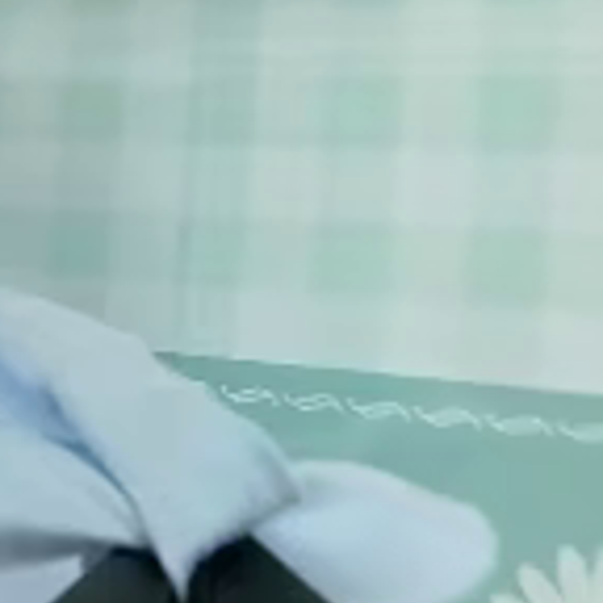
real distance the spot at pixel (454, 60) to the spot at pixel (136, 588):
444 mm
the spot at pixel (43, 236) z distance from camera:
572 mm
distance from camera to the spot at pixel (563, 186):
522 mm
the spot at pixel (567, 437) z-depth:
504 mm
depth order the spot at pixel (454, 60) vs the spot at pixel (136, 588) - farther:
The spot at pixel (454, 60)
